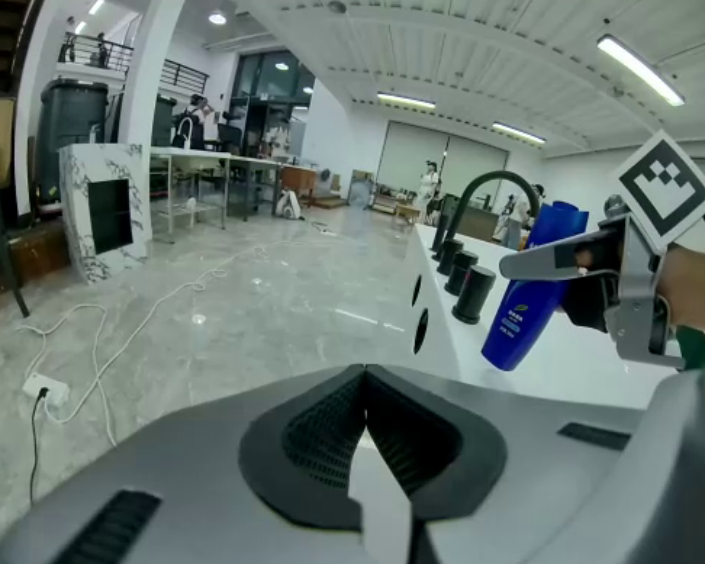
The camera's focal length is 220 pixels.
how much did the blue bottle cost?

i can't tell the price of the bottle from a photo.

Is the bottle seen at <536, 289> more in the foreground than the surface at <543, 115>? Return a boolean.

true

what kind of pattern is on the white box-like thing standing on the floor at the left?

it has a marble pattern with dark grey veins on white.

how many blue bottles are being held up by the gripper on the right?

just one

